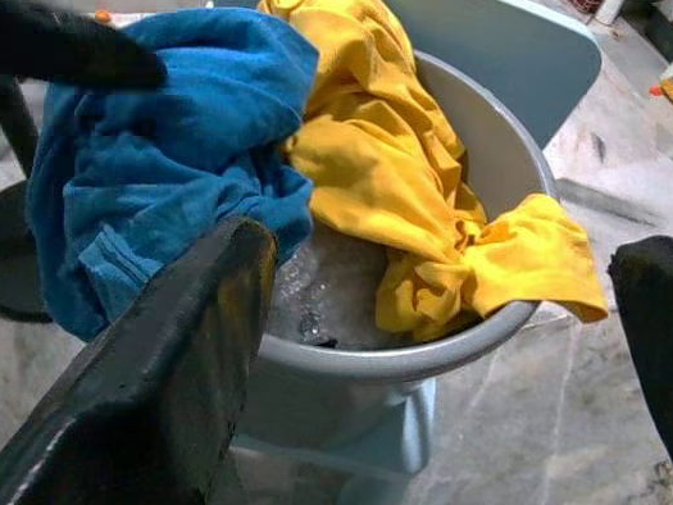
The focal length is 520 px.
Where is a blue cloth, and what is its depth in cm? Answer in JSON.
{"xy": [139, 173], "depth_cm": 26.8}
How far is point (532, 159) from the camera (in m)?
0.446
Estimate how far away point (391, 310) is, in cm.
38.6
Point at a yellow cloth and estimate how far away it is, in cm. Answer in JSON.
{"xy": [378, 149], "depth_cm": 37.7}
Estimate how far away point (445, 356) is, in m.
0.302
